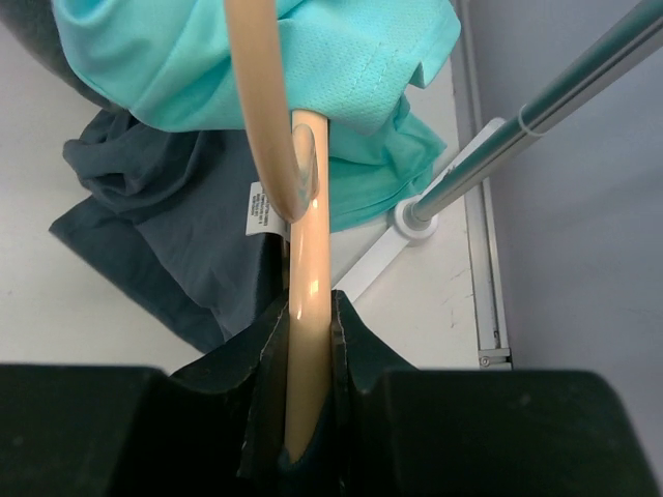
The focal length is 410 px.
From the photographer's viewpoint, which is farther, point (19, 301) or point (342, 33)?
point (19, 301)

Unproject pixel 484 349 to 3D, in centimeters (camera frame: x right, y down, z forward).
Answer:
(19.6, 12.2, 51.8)

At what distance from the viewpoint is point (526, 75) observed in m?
0.514

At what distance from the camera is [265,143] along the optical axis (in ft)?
0.266

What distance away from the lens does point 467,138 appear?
1.822 ft

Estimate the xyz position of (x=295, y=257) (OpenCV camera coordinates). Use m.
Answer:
(-0.011, 0.001, 0.122)

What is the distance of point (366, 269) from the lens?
1.544ft

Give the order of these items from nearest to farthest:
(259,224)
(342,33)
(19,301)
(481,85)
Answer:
(342,33)
(259,224)
(19,301)
(481,85)

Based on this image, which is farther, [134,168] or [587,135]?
[587,135]

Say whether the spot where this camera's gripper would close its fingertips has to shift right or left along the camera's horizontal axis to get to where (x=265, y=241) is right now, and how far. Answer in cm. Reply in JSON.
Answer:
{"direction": "left", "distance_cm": 1.9}

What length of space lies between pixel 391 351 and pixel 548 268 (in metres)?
0.459

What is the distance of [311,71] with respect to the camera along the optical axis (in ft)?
0.441

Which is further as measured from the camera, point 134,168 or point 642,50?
point 134,168

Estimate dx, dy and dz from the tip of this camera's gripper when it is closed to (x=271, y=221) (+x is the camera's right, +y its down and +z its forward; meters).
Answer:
(-0.016, -0.029, 0.004)

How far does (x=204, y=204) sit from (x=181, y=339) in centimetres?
17.9

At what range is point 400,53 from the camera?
5.64 inches

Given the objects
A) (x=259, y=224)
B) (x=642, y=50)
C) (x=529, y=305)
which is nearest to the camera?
(x=259, y=224)

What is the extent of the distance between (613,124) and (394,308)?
0.973 ft

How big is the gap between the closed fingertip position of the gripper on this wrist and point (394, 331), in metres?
0.356

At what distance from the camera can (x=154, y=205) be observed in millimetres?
363

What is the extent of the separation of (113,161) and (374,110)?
0.954 feet

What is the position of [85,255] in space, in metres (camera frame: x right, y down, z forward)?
(-0.263, 0.001, 0.429)

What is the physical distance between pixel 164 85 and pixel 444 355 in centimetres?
44.8

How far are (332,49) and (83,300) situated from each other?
0.408 metres

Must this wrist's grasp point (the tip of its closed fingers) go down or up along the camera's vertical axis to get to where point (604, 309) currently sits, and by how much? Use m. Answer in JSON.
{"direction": "down", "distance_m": 0.039}

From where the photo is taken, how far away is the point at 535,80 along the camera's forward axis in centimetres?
50.0

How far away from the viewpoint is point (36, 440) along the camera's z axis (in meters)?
0.030
